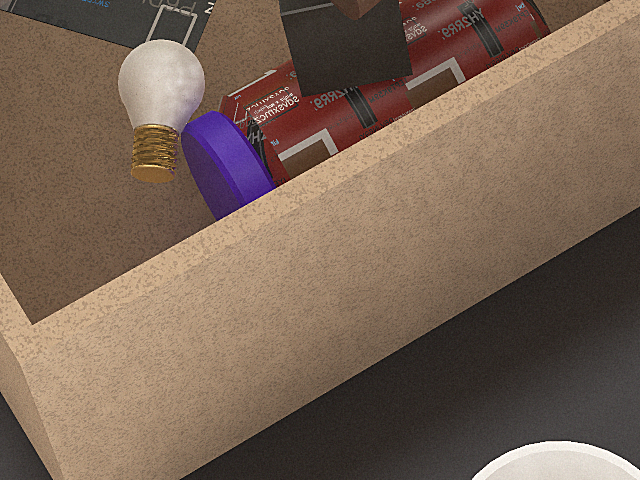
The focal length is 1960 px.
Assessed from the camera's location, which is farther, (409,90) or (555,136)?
(409,90)

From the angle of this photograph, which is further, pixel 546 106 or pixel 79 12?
pixel 79 12

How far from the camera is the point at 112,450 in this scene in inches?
25.90

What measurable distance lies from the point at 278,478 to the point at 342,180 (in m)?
0.175

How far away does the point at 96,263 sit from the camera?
756 mm

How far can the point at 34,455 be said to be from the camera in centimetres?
72.6

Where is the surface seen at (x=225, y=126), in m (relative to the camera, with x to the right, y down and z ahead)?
(-0.034, -0.041, 0.712)

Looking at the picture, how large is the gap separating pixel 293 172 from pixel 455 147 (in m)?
0.107

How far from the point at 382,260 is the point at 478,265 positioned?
71 mm

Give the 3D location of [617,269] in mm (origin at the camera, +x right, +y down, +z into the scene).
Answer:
(115, 11, 757)

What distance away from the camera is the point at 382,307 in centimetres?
69.4

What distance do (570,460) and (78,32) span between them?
11.69 inches

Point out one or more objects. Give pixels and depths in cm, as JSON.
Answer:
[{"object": "bulb", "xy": [159, 104], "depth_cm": 71.2}]

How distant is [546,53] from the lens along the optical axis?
60.2cm

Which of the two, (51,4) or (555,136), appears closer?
(555,136)

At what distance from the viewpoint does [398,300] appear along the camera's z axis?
698mm

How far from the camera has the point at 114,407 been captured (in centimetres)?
62.7

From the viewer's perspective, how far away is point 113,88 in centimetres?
78.9
